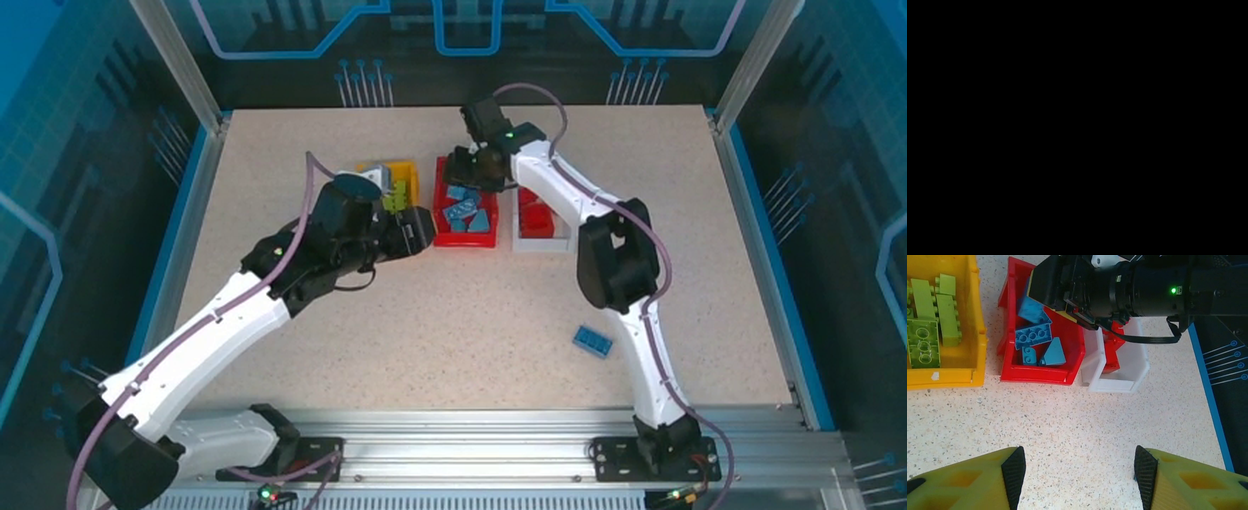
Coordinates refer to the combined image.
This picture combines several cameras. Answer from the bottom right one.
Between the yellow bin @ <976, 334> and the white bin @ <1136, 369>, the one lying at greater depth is the white bin.
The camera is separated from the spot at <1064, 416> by 37.0 cm.
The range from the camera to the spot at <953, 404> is 28.5 cm.
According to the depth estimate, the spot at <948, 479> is 6.4 cm from the camera.
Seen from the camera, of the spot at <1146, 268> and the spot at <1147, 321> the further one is the spot at <1147, 321>.
